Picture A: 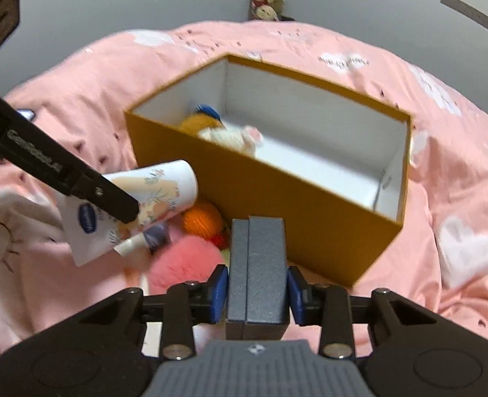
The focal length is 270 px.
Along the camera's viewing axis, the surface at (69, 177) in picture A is 5.2 inches out.
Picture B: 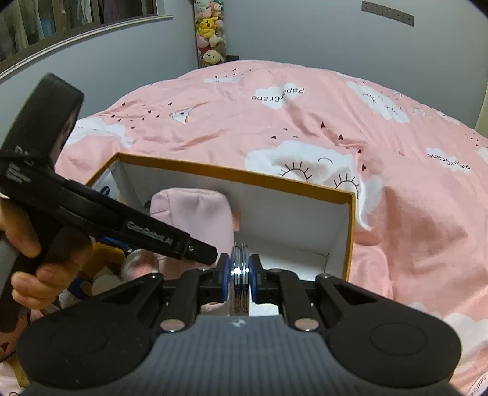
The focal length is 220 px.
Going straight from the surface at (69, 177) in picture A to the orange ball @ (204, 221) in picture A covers 5.9 inches.
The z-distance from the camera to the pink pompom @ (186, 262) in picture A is 8.4 inches.
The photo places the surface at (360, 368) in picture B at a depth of 1.4 inches.
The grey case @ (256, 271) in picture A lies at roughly 4.9 inches from the camera.
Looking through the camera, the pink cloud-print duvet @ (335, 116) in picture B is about 18.4 inches away.
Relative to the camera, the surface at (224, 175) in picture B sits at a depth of 9.0 inches.
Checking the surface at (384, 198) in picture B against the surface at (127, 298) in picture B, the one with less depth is the surface at (127, 298) in picture B.
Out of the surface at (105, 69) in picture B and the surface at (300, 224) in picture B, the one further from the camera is the surface at (105, 69) in picture B.
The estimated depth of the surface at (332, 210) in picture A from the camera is 8.0 inches.
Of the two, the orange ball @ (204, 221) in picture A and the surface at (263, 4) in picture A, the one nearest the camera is the orange ball @ (204, 221) in picture A.
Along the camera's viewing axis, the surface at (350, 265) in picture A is 9.0 inches out.
